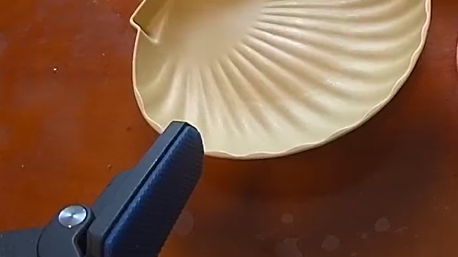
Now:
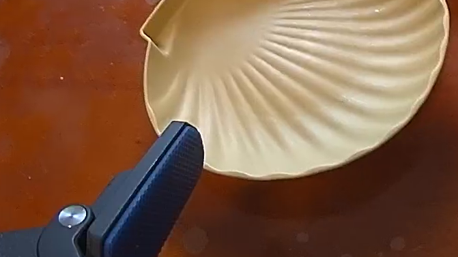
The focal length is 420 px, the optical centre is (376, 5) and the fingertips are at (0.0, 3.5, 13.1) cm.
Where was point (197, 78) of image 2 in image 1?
[186, 64]
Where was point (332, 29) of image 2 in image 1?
[318, 17]
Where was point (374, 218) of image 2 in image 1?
[357, 199]
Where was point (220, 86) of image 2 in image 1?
[207, 72]
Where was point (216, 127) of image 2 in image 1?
[203, 111]
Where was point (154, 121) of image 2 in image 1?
[142, 106]
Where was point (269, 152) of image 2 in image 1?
[253, 133]
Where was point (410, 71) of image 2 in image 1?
[393, 55]
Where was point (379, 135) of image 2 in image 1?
[360, 115]
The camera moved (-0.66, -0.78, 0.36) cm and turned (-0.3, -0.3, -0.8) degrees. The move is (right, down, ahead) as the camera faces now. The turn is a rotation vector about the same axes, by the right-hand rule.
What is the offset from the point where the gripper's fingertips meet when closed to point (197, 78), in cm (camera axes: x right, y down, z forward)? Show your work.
Same point in image 1: (186, 64)
Lens distortion: large, but it mostly cancels out here
With the camera's turn undone = (186, 64) rotated by (0.3, 0.3, 0.8) degrees = (188, 59)
Parallax in y = 59 − 78 = -19 px
Pixels from centre = 59 − 5 = 54 px
Depth = (focal length × move down − pixels from centre × move ahead) / parallax = (420 × (-0.78) − 54 × 0.36) / (-19) = (-327.6 − 19.44) / (-19) = -347.04 / (-19) = 18.3 cm
Right of the camera ≈ -8.4 cm
Down from the camera ≈ 3.4 cm
From the fingertips = (right, down, depth) − fingertips = (-8.4, 3.4, 18.3) − (0.0, 3.5, 13.1) = (-8.4, -0.1, 5.2) cm
Is that point where the fingertips would close? no
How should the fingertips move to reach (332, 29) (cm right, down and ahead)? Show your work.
Same point in image 1: (318, 17)
Lens distortion: small
With the camera's turn undone = (318, 17) rotated by (0.3, 0.3, 0.8) degrees = (320, 14)
Parallax in y = 14 − 29 = -15 px
Pixels from centre = 14 − 5 = 9 px
Depth = (focal length × move down − pixels from centre × move ahead) / parallax = (420 × (-0.78) − 9 × 0.36) / (-15) = (-327.6 − 3.24) / (-15) = -330.84 / (-15) = 22.1 cm
Right of the camera = (x − centre x) × depth / focal length = (332 − 376) × 22.1 / 420 = -2.3 cm
Down from the camera = (y − centre y) × depth / focal length = (29 − 5) × 22.1 / 420 = 1.3 cm
From the fingertips = (right, down, depth) − fingertips = (-2.3, 1.3, 22.1) − (0.0, 3.5, 13.1) = (-2.3, -2.2, 9.0) cm
Is that point where the fingertips would close? no
